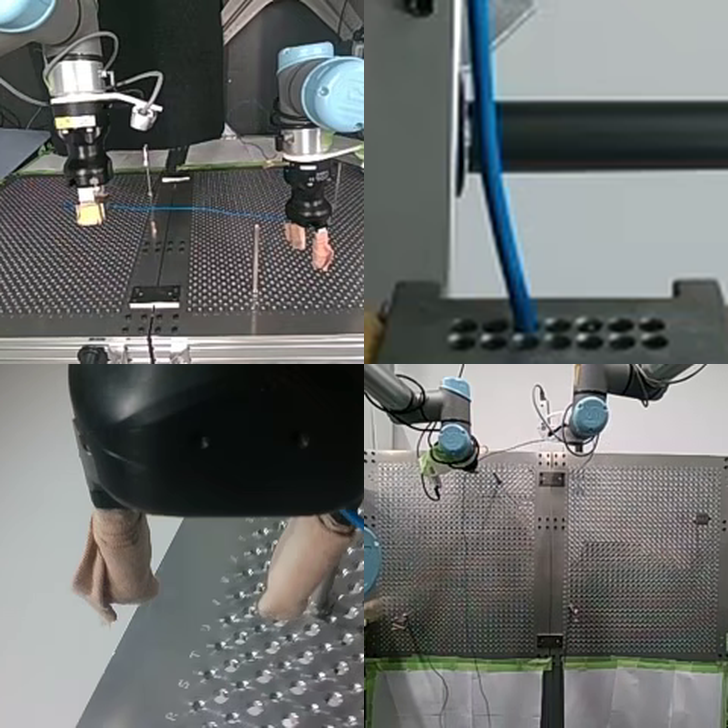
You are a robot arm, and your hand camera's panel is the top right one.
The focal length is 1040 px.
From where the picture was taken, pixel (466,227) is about 44.3cm away.
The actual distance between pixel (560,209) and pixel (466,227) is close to 4.1cm.
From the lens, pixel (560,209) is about 44.5cm away.
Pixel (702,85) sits 44.3cm from the camera.
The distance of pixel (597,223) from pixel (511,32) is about 9.6cm.
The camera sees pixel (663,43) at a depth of 43.1cm.
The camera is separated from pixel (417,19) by 37.0cm.
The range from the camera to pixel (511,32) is 40.6cm.
